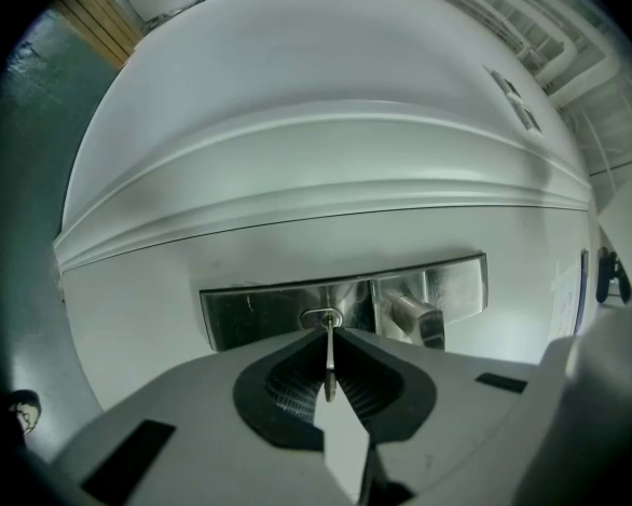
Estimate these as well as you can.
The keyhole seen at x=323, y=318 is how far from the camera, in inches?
Roughly 5.4 inches

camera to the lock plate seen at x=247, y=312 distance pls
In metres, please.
Roughly 0.140 metres

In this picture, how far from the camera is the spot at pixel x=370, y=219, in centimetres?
Roughly 14.5 centimetres

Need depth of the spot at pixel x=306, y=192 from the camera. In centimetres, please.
Roughly 14.3 centimetres

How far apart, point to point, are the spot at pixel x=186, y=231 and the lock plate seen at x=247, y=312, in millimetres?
Roughly 111 millimetres

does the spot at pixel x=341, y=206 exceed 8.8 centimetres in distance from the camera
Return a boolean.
True

